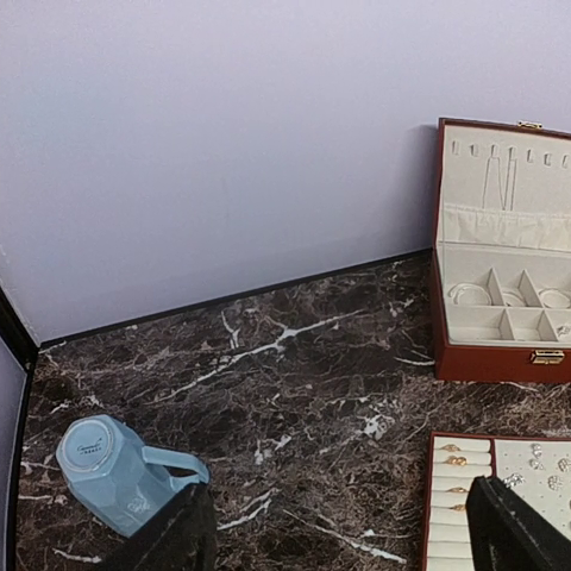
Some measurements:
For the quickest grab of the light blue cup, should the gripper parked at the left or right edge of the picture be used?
left
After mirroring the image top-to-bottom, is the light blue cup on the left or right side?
left
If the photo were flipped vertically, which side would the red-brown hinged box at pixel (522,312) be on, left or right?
right
